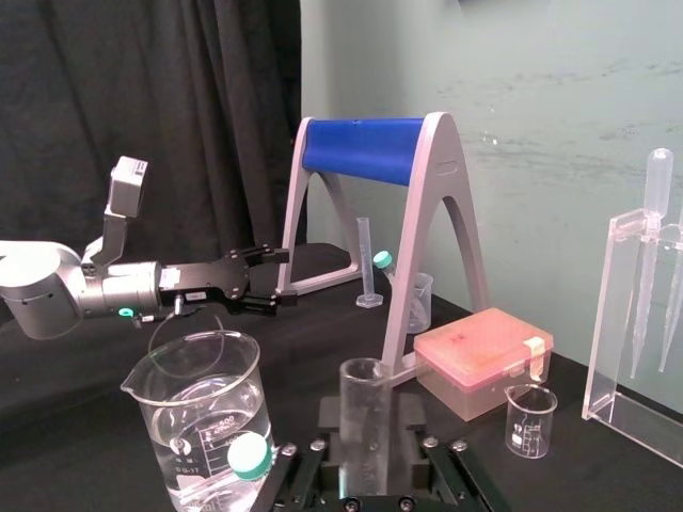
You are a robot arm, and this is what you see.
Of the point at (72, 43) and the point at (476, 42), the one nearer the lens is the point at (476, 42).
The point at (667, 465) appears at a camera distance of 0.33 m.
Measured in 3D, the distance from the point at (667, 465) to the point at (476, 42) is 0.73 m.
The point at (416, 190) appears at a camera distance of 0.41 m.
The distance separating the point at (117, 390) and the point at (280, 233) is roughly 0.61 m.
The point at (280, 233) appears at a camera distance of 1.04 m.
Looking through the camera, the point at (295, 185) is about 0.64 m away.
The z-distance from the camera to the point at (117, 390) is 0.49 m.
